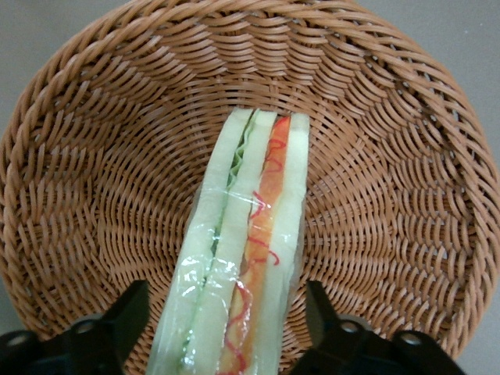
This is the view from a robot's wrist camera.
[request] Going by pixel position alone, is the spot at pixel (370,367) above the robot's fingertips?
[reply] no
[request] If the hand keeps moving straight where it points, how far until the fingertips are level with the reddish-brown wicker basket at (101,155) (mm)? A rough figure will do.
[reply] 54
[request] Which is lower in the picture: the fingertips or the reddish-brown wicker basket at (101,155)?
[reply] the fingertips
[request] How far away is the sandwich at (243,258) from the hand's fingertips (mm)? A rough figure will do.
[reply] 41
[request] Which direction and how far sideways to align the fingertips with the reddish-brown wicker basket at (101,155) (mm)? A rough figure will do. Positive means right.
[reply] -90
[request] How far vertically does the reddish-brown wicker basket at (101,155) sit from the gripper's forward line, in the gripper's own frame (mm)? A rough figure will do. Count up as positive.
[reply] 69
